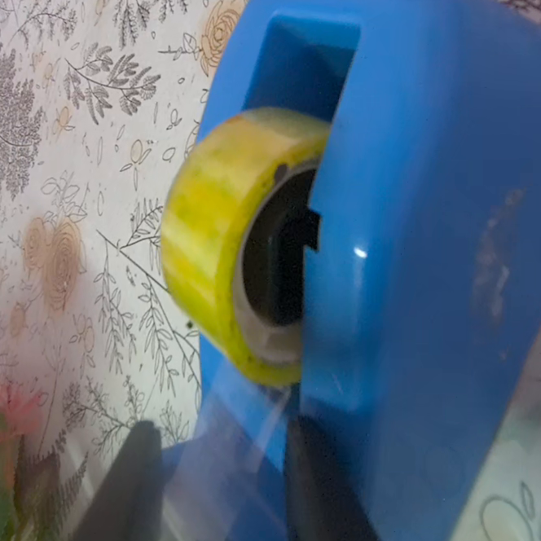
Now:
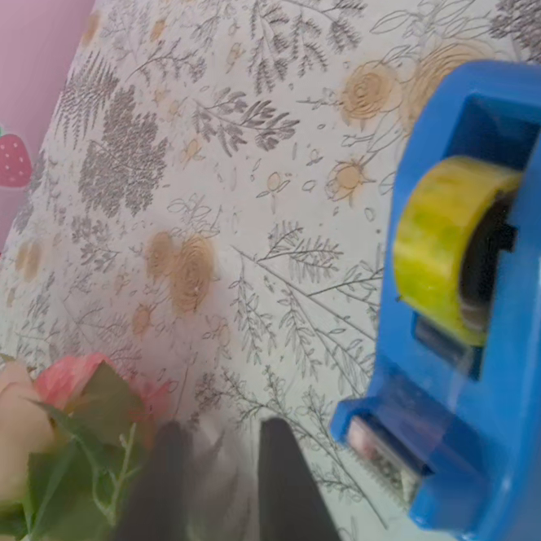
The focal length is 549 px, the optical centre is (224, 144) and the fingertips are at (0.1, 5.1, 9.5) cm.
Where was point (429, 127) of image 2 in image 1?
[229, 70]
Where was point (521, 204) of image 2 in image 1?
[326, 178]
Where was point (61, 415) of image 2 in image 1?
out of view
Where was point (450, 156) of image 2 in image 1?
[247, 111]
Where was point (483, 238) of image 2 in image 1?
[277, 230]
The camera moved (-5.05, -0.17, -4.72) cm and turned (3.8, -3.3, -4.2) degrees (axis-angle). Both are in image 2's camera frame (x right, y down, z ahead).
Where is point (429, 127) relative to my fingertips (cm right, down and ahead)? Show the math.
Same point in image 1: (229, 70)
Lens distortion: small
With the camera's turn undone = (229, 70) rotated by (-3.8, 3.3, 4.2) degrees = (265, 108)
Shift in x = 265 − 429 = -164 px
Pixels from centre = 265 − 224 = 41 px
Depth = (focal length × move right − pixels from centre × move ahead) ÷ shift = (549 × (-5.05) − 41 × (-4.72)) ÷ (-164) = (-2772.45 − (-193.52)) ÷ (-164) = -2578.93 ÷ (-164) = 15.7 cm
Right of the camera = (x − centre x) × depth ÷ focal length = (429 − 224) × 15.7 ÷ 549 = 5.9 cm
Down from the camera = (y − centre y) × depth ÷ focal length = (127 − 144) × 15.7 ÷ 549 = -0.5 cm
Offset = (right, down, depth) − fingertips = (5.9, -0.5, 15.7) − (0.1, 5.1, 9.5) = (5.8, -5.6, 6.2) cm
Between the fingers? no
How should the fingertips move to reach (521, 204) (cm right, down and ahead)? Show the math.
Same point in image 1: (326, 178)
Lens distortion: small
With the camera's turn undone = (326, 178) rotated by (-3.8, 3.3, 4.2) degrees = (356, 224)
Shift in x = 356 − 521 = -165 px
Pixels from centre = 356 − 224 = 132 px
Depth = (focal length × move right − pixels from centre × move ahead) ÷ shift = (549 × (-5.05) − 132 × (-4.72)) ÷ (-165) = (-2772.45 − (-623.04)) ÷ (-165) = -2149.41 ÷ (-165) = 13.0 cm
Right of the camera = (x − centre x) × depth ÷ focal length = (521 − 224) × 13.0 ÷ 549 = 7.0 cm
Down from the camera = (y − centre y) × depth ÷ focal length = (204 − 144) × 13.0 ÷ 549 = 1.4 cm
Offset = (right, down, depth) − fingertips = (7.0, 1.4, 13.0) − (0.1, 5.1, 9.5) = (6.9, -3.7, 3.5) cm
Between the fingers? no
